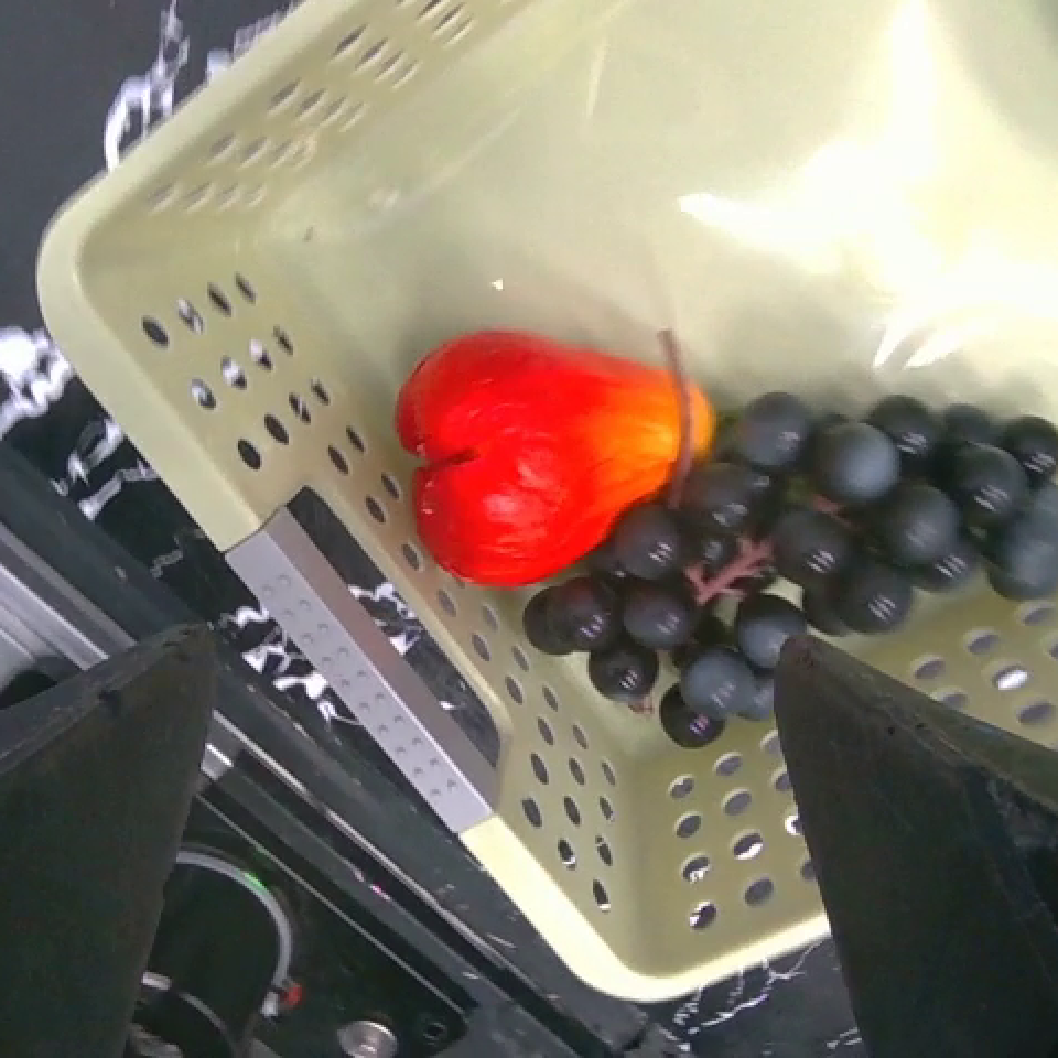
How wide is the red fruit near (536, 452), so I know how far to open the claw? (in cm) About 6.1 centimetres.
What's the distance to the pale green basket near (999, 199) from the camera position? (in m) About 0.223 metres.
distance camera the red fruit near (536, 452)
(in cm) The red fruit near (536, 452) sits about 20.6 centimetres away.
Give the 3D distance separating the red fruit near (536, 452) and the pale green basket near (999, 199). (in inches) Best guess: 5.0 inches.
